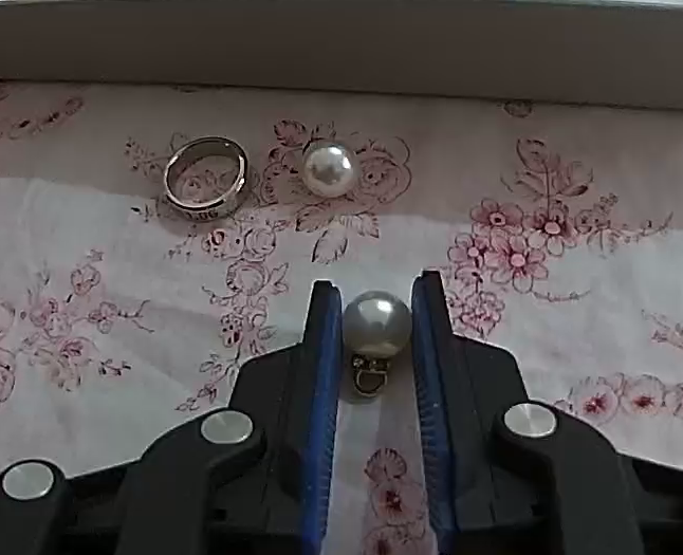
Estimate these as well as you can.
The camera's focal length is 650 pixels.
Query: What distance separates the surface at (97,36) from the camera (cm)? No need to be exact. Return JSON.
Result: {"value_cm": 15}
Query: What's the distance to the surface at (358,131) from the camera position (cm)? No need to be exact. Return JSON.
Result: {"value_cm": 16}
Query: Next, the distance between the surface at (455,99) and the surface at (209,68). Use cm. No need to be exact. Return JSON.
Result: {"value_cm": 6}
Query: Give me the depth of the surface at (536,477). Use cm. No need to be exact. Return JSON.
Result: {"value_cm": 7}
Query: Distance of the surface at (536,477) relative to the surface at (97,36) (cm)? No need to be exact. Return JSON.
Result: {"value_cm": 15}
Query: Tell me how far into the scene the surface at (209,68) sits, measured from the camera. Use cm. No need to be exact. Return JSON.
Result: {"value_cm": 16}
Query: How far away from the viewer does the surface at (604,204) sit (cm)? No need to be exact. Return JSON.
Result: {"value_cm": 14}
